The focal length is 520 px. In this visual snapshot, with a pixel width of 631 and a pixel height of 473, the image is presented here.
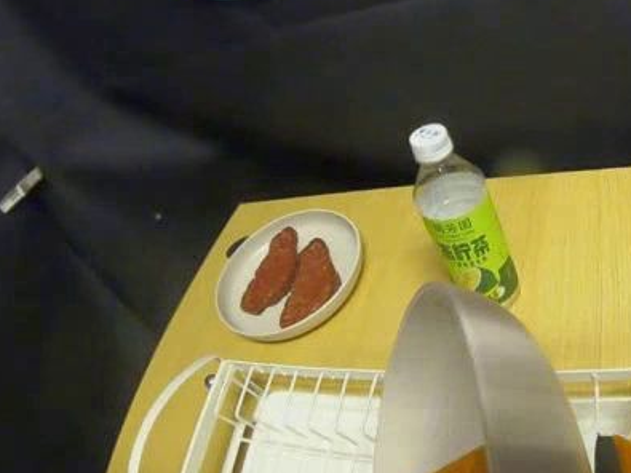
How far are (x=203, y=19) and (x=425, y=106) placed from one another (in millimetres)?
328

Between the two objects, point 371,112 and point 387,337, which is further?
point 371,112

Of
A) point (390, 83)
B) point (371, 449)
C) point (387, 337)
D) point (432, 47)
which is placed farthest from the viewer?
point (390, 83)

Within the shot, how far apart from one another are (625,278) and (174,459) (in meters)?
0.516

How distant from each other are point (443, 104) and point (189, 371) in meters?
0.474

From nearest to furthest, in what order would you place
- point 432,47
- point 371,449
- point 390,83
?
point 371,449 < point 432,47 < point 390,83

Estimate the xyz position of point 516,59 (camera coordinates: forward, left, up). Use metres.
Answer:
(0.531, -0.211, 0.232)

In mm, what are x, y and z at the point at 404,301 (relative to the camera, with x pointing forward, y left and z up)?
(523, -89, -75)

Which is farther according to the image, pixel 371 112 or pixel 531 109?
pixel 371 112

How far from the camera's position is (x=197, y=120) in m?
0.762

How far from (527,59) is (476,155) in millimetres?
168

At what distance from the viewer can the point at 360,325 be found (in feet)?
1.729

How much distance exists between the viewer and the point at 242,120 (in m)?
0.736

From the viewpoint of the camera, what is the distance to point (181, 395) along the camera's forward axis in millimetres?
583

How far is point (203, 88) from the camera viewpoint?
2.338ft

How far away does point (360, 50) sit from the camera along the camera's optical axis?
0.592 meters

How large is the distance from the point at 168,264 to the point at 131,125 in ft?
1.018

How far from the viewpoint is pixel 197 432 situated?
43.4cm

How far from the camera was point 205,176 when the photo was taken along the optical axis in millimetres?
846

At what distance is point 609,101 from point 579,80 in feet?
0.164

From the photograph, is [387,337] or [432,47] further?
[432,47]

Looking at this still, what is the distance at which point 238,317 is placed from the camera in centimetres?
61.1

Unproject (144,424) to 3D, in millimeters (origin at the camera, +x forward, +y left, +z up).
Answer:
(581, 234, -243)
